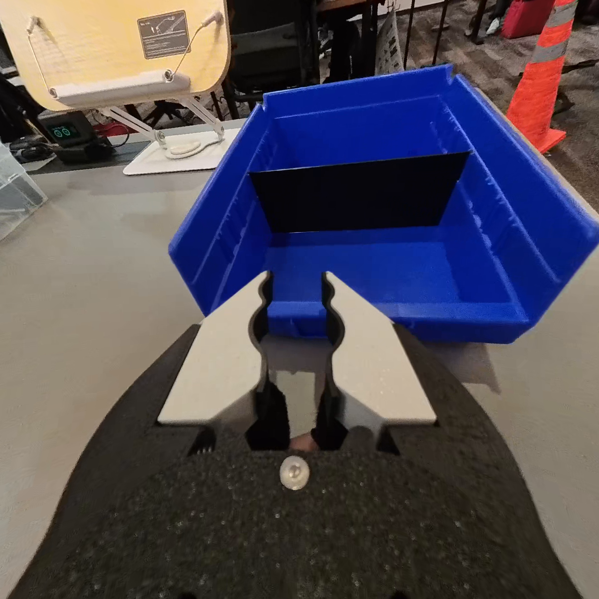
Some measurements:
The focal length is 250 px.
For this image, determine the depth of the surface at (585, 79). Report lengths in centimetres. A rough figure will do. Number only.
192
Which one's nearer, the orange cone at (544, 74) or the blue bin at (382, 256)?
blue bin
Does the black divider at (353, 194) sit beyond the 40 centimeters mark from the camera?
No
Is the surface at (164, 382) less than 3 centimeters from the camera?
No
Depth estimate for the surface at (40, 437), please. Report lengths in centimetres. A rough figure will do. Number only.
20
What distance is the surface at (157, 235) from the camera at in centimetres? A rough figure will do. Number only.
35
